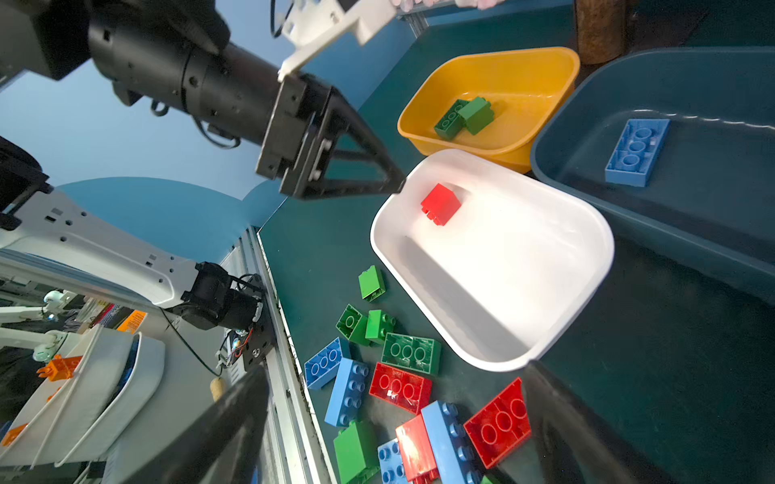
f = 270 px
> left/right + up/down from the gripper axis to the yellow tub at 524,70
right: 19.7 cm, then up: 9.3 cm
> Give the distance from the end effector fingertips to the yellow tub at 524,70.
43.1 cm
